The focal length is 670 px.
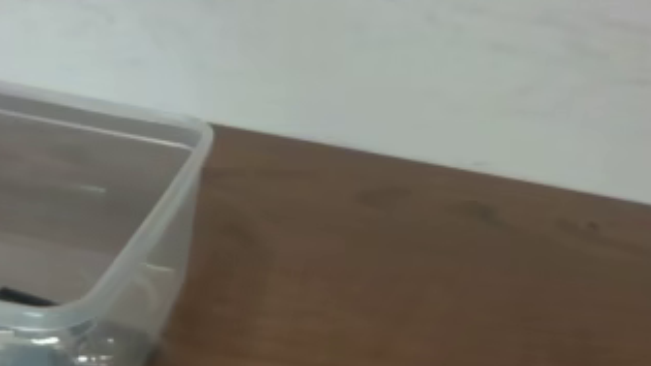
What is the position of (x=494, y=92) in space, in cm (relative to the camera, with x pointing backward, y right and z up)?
(-58.7, 14.7, 7.8)

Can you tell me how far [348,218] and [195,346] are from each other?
18.5 cm

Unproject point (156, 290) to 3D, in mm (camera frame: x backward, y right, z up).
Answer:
(-328, -83, -53)

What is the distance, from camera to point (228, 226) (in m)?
0.476

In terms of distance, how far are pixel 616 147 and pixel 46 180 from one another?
471 millimetres

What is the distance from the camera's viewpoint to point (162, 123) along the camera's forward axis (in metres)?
0.373

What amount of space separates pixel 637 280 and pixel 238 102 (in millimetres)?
363

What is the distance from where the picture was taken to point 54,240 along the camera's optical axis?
426mm

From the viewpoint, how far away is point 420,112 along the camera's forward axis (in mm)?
602

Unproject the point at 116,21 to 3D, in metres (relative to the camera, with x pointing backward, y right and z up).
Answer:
(-0.584, -0.176, 0.135)

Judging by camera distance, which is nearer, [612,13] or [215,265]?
[215,265]

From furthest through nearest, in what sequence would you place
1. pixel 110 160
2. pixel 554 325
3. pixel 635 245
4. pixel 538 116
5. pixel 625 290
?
pixel 538 116
pixel 635 245
pixel 625 290
pixel 554 325
pixel 110 160

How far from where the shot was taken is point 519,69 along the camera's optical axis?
57.7 centimetres

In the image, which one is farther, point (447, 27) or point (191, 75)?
point (191, 75)

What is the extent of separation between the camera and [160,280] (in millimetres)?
329

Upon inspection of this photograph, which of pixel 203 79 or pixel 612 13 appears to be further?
pixel 203 79

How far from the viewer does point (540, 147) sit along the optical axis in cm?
60.6

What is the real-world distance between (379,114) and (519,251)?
0.593 ft

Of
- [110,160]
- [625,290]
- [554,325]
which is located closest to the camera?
[110,160]

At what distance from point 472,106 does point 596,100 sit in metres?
0.106

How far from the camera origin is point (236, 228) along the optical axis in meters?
0.475

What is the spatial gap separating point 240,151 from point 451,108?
0.189 m

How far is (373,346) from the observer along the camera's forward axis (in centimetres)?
38.1
